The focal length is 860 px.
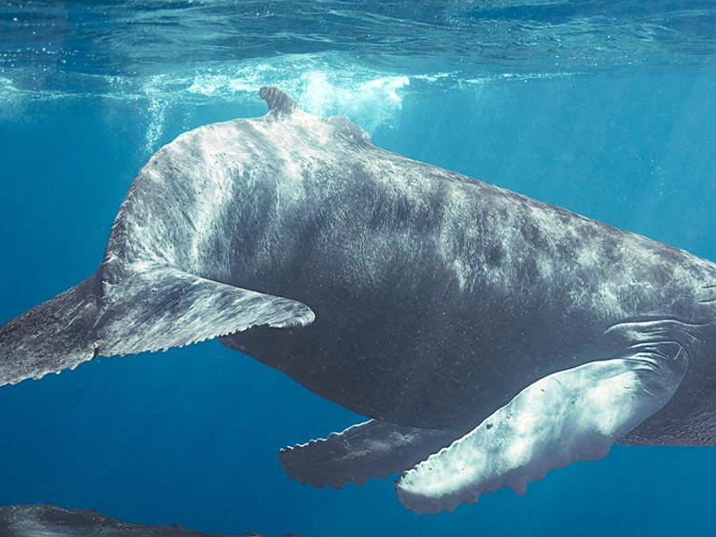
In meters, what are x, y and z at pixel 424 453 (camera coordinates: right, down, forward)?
(0.52, 1.45, 6.69)

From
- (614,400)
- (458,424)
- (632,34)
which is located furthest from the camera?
(632,34)

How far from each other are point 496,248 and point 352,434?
2219mm

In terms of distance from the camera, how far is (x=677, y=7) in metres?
22.1

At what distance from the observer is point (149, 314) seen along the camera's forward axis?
4155 millimetres

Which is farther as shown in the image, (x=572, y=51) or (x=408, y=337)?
(x=572, y=51)

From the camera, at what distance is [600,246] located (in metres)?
5.88

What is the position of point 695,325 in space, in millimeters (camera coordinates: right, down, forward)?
(2311, 388, 5816)

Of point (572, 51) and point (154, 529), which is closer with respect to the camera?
point (154, 529)

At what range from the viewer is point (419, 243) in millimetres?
5449

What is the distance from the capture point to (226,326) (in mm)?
4184

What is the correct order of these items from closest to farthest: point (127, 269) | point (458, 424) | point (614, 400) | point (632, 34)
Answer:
point (127, 269) < point (614, 400) < point (458, 424) < point (632, 34)

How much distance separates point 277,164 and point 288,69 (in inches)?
974

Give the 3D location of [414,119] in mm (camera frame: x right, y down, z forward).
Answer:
(3386, -8950, 51350)

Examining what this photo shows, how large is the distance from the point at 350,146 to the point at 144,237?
188 centimetres

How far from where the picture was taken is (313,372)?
566cm

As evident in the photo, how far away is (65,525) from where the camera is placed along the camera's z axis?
5.45 meters

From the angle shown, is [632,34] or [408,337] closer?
[408,337]

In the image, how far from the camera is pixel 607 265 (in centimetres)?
581

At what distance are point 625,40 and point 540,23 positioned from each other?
5.33 meters

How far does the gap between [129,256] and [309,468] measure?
3209mm

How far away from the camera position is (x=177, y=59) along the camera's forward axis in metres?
28.0

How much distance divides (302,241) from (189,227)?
0.78 metres
